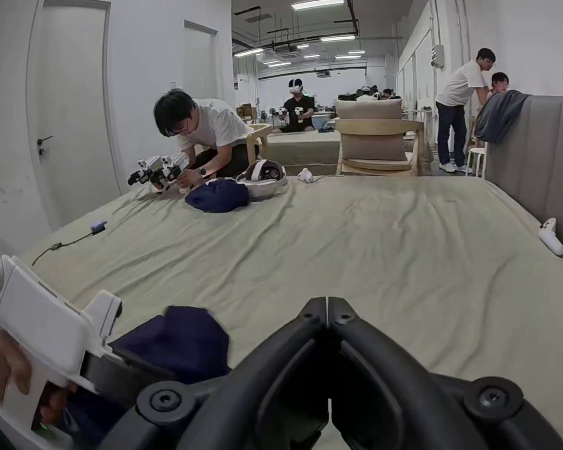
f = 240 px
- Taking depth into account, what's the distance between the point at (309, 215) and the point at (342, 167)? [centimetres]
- 98.4 cm.
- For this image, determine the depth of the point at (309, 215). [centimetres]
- 69.3 cm.
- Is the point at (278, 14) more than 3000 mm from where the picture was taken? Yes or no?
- Yes.
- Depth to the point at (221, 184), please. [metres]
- 0.839 m.
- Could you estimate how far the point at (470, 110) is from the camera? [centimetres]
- 192.8 cm.
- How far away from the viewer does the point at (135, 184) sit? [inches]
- 87.3 in.
